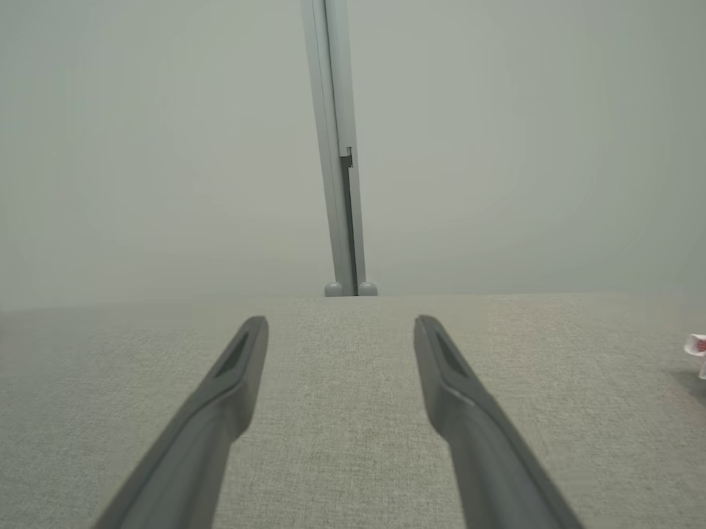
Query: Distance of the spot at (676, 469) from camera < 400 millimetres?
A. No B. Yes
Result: B.
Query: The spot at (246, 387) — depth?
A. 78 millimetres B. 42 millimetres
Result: A.
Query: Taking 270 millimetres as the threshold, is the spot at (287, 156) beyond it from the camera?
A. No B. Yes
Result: B.
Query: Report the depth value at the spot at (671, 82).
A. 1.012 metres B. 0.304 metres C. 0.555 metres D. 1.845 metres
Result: C.
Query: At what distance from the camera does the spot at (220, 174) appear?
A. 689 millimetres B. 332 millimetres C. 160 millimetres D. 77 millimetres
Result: A.
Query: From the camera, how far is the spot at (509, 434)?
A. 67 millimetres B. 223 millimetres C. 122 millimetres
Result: A.
